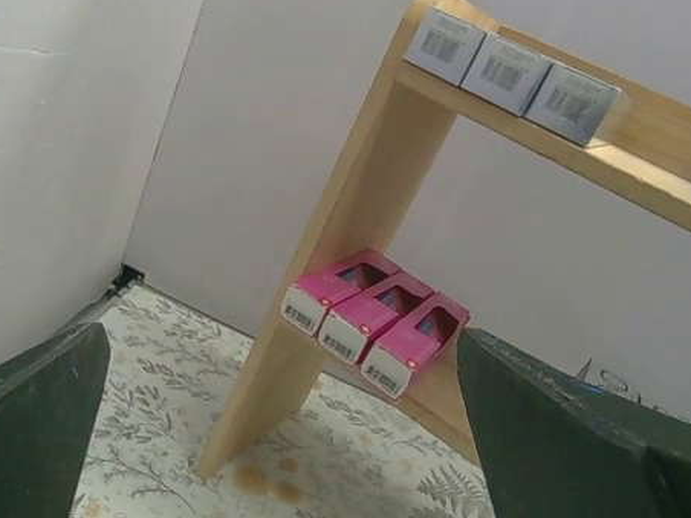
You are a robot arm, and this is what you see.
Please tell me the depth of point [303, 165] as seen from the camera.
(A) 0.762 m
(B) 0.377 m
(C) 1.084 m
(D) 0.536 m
A
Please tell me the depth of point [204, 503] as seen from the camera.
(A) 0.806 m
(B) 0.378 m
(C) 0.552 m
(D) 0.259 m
C
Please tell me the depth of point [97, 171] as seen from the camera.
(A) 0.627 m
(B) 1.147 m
A
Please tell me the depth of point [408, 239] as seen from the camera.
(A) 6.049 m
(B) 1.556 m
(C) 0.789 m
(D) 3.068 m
C
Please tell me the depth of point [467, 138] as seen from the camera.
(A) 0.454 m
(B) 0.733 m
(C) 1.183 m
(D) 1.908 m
B
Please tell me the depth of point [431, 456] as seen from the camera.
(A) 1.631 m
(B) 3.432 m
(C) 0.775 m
C
